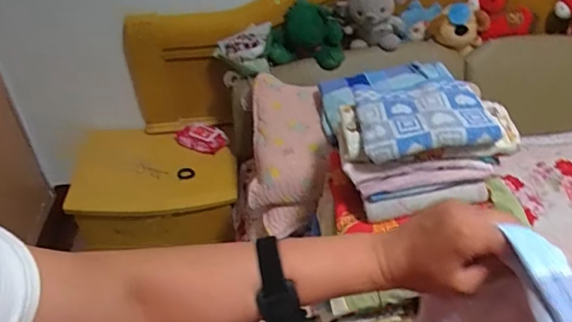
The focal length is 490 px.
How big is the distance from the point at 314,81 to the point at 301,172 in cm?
43.7

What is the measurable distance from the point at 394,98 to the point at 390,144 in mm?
153

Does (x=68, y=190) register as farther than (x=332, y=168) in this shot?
Yes

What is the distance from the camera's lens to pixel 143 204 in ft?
5.636

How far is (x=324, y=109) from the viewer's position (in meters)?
1.346

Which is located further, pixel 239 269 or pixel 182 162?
pixel 182 162

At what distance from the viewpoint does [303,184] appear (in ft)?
4.171

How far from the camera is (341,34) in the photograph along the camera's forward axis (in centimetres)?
154.2

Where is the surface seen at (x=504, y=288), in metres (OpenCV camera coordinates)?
(0.179, 0.105, 0.399)

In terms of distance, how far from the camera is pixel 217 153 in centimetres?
162.7

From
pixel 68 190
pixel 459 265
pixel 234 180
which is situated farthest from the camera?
pixel 68 190

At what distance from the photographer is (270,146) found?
129.5cm

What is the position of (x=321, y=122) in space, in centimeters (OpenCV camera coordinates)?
(9.7, -10.7, 134.1)

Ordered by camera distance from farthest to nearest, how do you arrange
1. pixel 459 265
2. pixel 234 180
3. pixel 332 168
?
pixel 234 180 → pixel 332 168 → pixel 459 265

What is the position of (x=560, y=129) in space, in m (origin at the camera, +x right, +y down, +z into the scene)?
(0.942, -0.110, 1.673)

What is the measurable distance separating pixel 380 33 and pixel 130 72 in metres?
0.869

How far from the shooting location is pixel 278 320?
44.3 cm

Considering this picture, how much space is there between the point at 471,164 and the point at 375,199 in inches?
7.99

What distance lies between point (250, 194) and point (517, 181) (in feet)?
2.951

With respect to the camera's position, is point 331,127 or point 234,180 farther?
point 234,180

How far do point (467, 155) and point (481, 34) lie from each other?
79.8cm

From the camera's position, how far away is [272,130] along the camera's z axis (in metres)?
1.367

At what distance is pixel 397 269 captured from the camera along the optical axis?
0.423 m
